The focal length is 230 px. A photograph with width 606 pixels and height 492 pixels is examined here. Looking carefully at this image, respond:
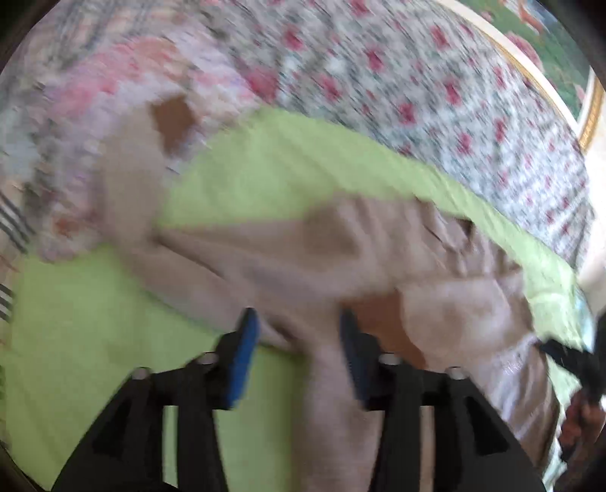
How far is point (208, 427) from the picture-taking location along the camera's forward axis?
0.045 m

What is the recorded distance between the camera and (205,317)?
0.175m

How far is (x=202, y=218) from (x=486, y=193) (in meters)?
0.582

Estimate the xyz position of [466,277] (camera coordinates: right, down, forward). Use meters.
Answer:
(0.255, 0.038, 0.294)

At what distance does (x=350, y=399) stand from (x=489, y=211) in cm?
50.4

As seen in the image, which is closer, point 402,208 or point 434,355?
point 434,355

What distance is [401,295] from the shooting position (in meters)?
0.234

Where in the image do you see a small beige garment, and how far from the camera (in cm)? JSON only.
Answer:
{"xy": [311, 257], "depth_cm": 23.1}

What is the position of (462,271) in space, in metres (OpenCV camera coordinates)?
(0.249, 0.028, 0.298)

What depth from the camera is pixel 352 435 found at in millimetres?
134

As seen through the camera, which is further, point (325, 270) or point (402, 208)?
point (402, 208)

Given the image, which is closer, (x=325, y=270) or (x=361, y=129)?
(x=325, y=270)

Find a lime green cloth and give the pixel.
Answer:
(76, 326)

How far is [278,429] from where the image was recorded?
0.137 meters

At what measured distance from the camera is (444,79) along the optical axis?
29.6cm

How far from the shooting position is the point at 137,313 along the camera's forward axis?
0.165m

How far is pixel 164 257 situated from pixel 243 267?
0.069 m

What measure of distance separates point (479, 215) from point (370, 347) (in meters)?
0.477

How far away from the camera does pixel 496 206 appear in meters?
0.421
